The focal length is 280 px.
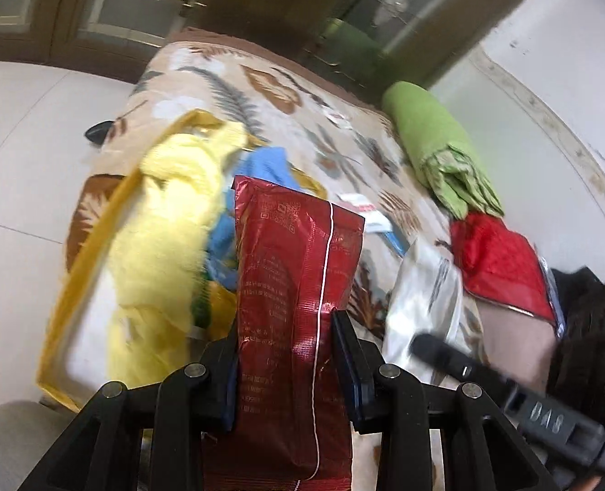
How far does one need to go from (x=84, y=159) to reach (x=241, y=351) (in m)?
0.843

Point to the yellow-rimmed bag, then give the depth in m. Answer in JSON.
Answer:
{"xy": [66, 300], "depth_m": 0.122}

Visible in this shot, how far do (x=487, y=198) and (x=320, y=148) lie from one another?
55.0 cm

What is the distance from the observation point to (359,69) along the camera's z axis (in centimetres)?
102.5

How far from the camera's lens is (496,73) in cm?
83.9

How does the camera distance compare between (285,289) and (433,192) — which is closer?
(285,289)

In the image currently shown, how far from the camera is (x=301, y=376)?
96 millimetres

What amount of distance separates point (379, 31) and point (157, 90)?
99.8cm

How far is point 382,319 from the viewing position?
0.353 meters

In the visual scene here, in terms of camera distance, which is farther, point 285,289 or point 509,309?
point 509,309

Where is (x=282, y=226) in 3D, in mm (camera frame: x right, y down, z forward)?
(-9, -8, 124)

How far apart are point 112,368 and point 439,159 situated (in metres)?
0.666

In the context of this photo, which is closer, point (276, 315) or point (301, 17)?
point (276, 315)

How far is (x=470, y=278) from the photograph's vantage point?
1.786 feet

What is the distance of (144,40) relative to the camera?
746mm

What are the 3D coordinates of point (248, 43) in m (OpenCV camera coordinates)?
(-0.129, -0.507, 0.561)

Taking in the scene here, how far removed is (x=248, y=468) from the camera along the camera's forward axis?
0.072 metres

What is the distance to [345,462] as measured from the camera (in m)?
0.082

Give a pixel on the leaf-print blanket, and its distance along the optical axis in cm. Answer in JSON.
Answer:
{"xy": [339, 150], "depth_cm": 51.7}

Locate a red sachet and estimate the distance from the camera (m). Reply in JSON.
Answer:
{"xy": [289, 318], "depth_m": 0.104}
